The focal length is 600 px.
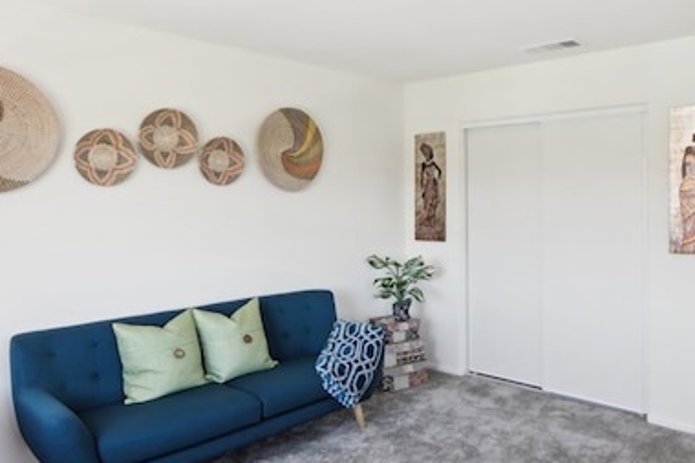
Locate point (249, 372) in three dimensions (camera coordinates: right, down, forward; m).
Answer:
(-0.52, 0.77, 3.54)

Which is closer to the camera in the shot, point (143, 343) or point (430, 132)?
point (143, 343)

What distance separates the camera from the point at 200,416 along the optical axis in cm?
301

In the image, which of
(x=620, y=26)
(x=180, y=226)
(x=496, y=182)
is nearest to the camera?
(x=620, y=26)

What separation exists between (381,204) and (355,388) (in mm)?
1759

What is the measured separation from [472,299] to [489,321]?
22cm

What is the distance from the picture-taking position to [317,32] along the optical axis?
3.50 metres

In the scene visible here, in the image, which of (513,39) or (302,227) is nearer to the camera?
(513,39)

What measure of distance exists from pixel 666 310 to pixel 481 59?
2062 mm

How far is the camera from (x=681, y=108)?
3.36m

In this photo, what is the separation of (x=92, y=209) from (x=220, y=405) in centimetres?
126

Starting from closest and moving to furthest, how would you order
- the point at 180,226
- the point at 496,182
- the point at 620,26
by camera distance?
the point at 620,26 → the point at 180,226 → the point at 496,182

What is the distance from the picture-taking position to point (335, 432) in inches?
149

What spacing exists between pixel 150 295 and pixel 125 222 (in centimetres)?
45

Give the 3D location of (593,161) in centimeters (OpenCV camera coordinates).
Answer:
(172, -48, 399)

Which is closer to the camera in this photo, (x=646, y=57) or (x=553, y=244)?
(x=646, y=57)

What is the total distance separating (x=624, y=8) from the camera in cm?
282

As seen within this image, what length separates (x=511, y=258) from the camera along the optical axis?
458 cm

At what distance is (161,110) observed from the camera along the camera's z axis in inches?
143

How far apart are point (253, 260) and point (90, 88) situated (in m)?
1.43

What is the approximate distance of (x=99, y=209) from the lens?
3.46 meters

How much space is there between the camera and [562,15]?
3.00m

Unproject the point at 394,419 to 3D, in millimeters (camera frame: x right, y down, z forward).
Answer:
(317, 1196, 3952)
